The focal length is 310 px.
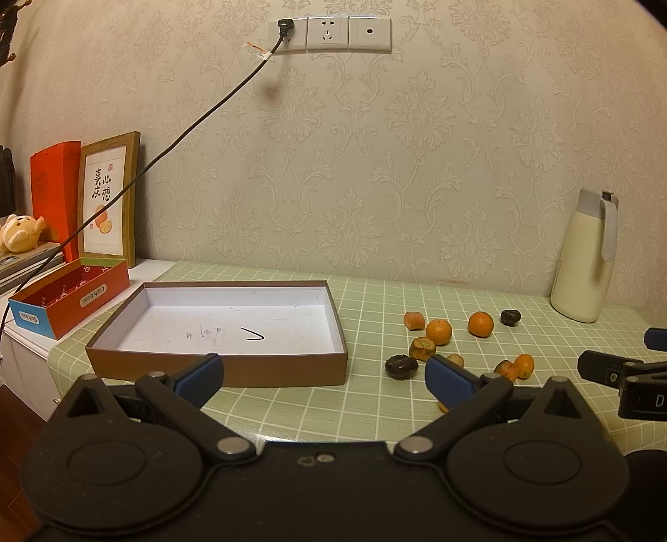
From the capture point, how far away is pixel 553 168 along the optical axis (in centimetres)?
51.8

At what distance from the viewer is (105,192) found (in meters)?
0.643

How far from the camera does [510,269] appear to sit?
2.034 feet

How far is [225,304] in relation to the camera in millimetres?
513

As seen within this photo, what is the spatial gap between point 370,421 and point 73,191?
956 millimetres

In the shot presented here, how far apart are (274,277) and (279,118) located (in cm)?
33.8

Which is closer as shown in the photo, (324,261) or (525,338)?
(525,338)

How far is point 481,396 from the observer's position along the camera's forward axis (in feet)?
0.262

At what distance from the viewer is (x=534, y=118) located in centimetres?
48.7

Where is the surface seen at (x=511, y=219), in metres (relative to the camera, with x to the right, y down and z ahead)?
(0.396, -0.138, 0.581)

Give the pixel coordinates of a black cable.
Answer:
(200, 121)

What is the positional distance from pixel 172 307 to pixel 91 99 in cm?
75.2

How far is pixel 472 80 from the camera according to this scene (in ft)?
1.600

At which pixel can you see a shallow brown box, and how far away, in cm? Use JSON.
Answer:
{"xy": [267, 371], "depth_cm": 32.8}

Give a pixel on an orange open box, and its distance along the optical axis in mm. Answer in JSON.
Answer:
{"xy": [71, 296], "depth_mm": 393}

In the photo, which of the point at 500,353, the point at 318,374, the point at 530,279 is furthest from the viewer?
the point at 530,279

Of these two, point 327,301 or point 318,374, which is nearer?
point 318,374

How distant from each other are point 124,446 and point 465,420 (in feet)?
0.270

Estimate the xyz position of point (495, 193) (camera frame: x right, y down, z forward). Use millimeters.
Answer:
(351, -189, 568)

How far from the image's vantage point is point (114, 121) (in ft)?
2.045
